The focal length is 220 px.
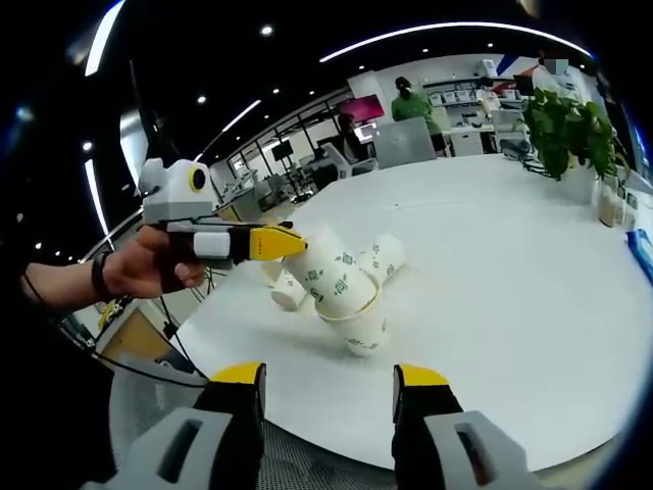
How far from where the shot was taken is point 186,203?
7.18 inches

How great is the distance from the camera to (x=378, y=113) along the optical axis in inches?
91.09

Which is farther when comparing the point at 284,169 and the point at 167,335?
the point at 284,169

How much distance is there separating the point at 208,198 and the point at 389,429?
315 millimetres

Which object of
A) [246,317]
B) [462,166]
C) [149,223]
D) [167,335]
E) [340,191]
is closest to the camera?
[149,223]

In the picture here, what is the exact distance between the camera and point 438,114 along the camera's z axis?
2.00 metres

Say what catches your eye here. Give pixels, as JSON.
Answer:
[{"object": "white table", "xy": [510, 306]}]

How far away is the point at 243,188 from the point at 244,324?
5.45 meters

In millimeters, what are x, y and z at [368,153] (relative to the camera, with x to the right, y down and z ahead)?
(446, -1158, 2121)

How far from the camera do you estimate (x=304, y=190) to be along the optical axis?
4793 millimetres

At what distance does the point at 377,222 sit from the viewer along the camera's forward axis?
21.89 inches

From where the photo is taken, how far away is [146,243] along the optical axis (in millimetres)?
166

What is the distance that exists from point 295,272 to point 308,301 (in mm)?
191

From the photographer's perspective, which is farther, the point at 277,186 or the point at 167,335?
the point at 277,186

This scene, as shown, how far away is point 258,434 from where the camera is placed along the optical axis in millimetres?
66

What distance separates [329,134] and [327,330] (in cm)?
506.4

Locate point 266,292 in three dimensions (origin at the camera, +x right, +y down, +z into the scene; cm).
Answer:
(-14.0, 7.6, 47.4)

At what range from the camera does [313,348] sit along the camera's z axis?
291 mm
